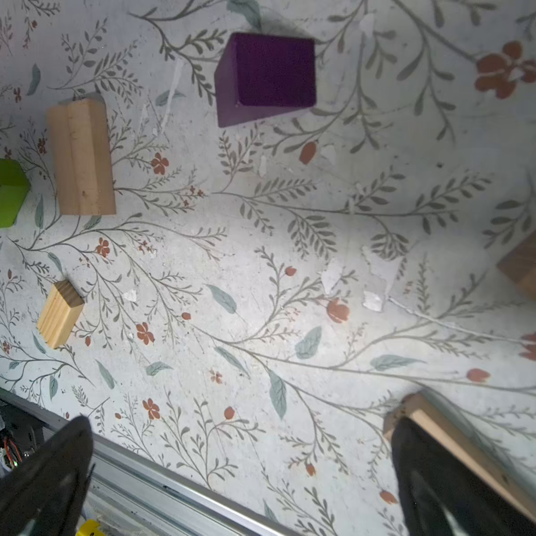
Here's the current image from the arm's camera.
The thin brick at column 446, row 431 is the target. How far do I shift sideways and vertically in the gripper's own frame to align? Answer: Right by 94 mm, down by 39 mm
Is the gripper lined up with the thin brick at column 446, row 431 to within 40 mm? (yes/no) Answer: No
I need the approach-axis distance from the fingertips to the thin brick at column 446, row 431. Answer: 27 mm
